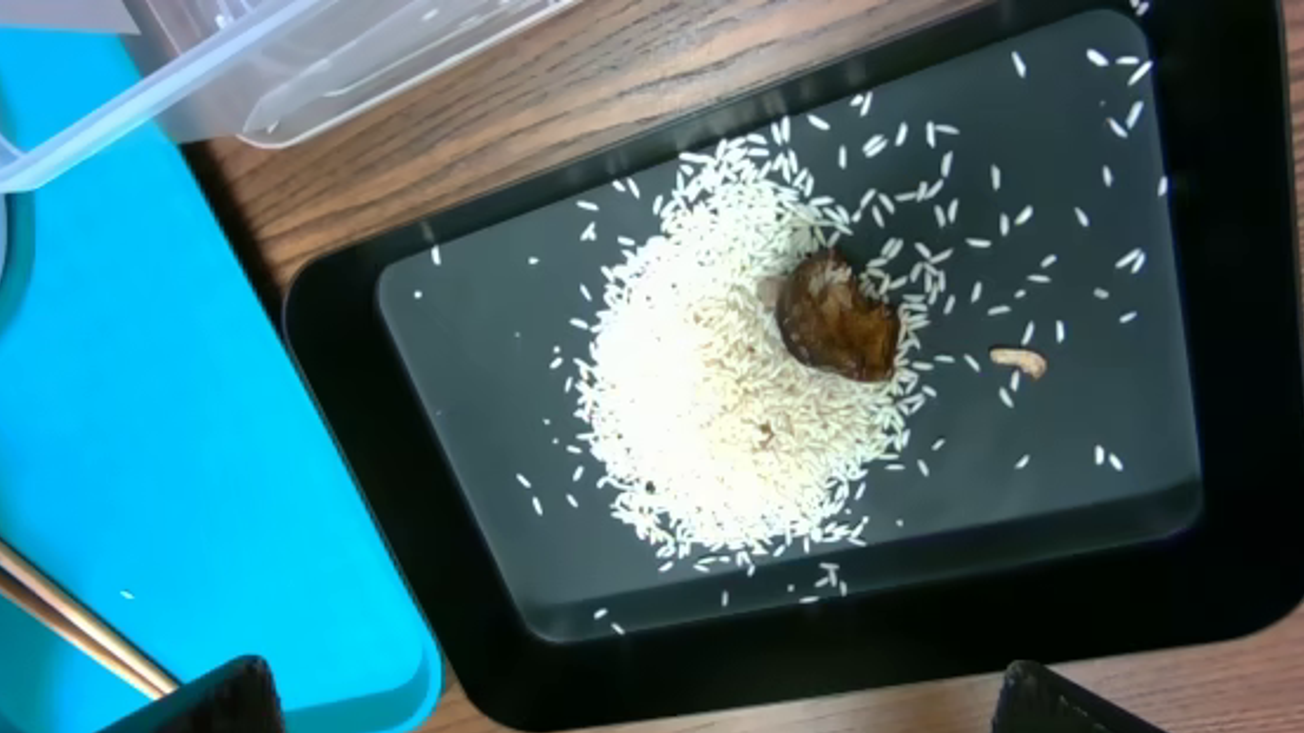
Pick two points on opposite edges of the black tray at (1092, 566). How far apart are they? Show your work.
Real size ~ 27.8 cm
Edges: (334, 427), (1299, 295)
Size in pixels = sqrt((1299 - 334)**2 + (427 - 295)**2) = 974 px
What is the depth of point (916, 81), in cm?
21.5
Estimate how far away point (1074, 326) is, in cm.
23.1
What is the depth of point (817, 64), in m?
0.214
